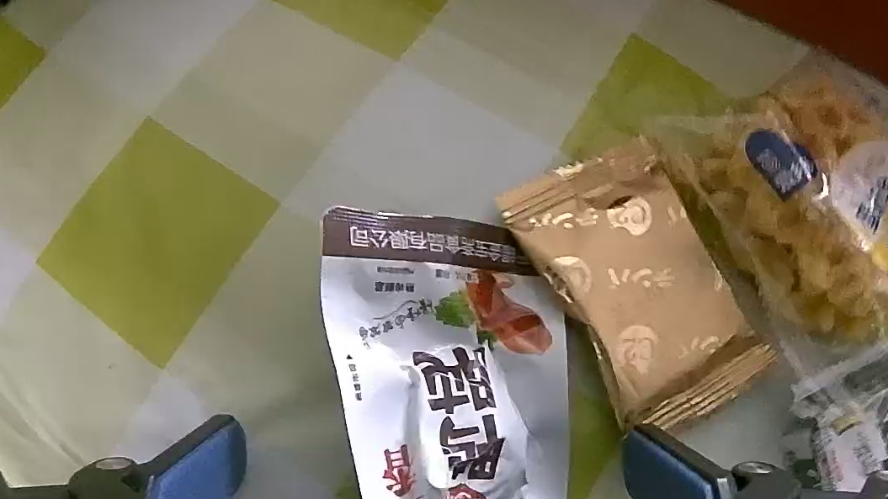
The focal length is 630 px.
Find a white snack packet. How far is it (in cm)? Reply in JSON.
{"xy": [448, 334], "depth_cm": 15.1}
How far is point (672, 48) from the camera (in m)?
0.190
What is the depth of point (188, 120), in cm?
17.4
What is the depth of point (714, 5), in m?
0.197
